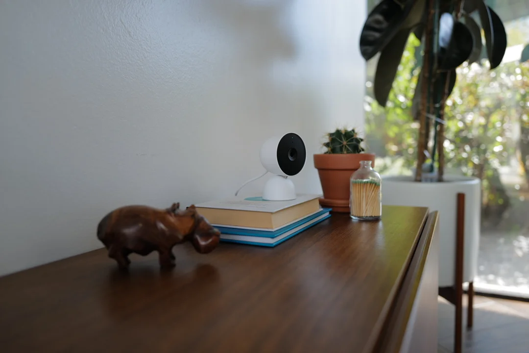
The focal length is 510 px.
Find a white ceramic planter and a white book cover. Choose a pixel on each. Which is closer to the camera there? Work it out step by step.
White ceramic planter: pixel (446, 216), depth ≈ 132.5 cm
White book cover: pixel (256, 203), depth ≈ 72.4 cm
Comparison: 72.4 < 132.5
Closer: white book cover
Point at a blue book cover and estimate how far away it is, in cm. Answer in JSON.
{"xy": [269, 232], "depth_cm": 65.8}
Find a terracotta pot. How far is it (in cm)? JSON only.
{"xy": [338, 177], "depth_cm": 95.7}
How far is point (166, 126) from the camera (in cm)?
76.3
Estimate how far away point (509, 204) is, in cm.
168.1
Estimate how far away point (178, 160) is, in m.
0.788
